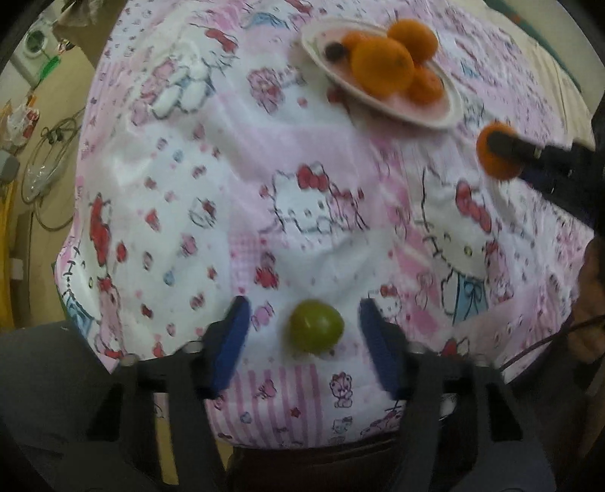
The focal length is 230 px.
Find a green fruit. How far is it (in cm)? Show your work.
Position in the image: (316, 327)
Edges: (290, 316), (339, 338)
Apparent size = √((339 - 290)² + (338 - 316)²) = 54 px
True size ≈ 3.1 cm
Distance from the camera = focal length × true size / apparent size = 230 × 3.1 / 54 = 13.2 cm
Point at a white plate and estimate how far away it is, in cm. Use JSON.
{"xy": [446, 111], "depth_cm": 19.1}
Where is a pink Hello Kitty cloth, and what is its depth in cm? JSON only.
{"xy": [230, 173], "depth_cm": 14.6}
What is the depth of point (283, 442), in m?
0.117
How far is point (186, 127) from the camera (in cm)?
13.9
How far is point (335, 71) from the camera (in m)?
0.184
